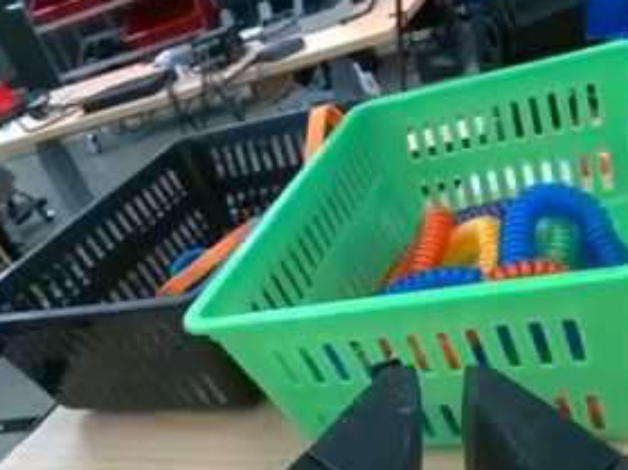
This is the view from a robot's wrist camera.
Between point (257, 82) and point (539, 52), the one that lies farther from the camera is point (257, 82).
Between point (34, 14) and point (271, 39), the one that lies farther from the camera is point (34, 14).
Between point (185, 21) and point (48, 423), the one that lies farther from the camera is point (185, 21).
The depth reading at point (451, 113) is 0.28 metres.
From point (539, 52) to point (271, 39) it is 1.71 metres.
